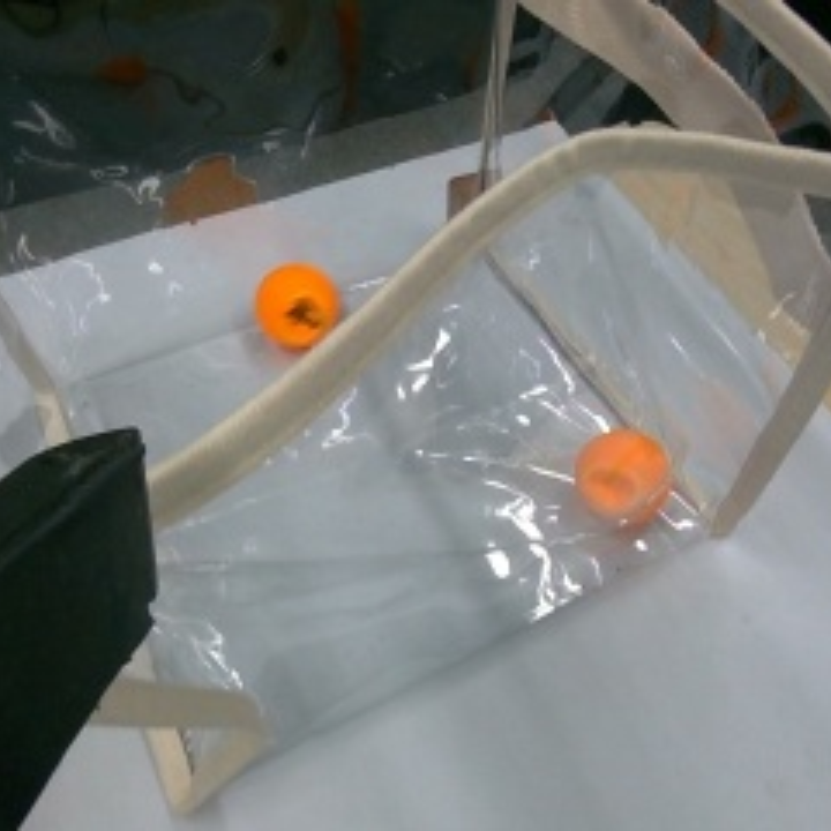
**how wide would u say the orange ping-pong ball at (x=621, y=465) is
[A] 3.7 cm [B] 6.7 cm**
A

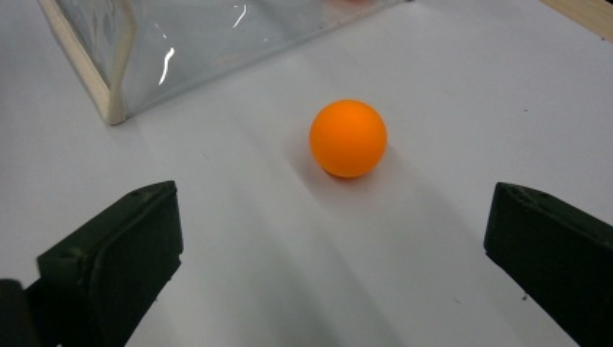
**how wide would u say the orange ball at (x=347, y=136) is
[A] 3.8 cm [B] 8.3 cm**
A

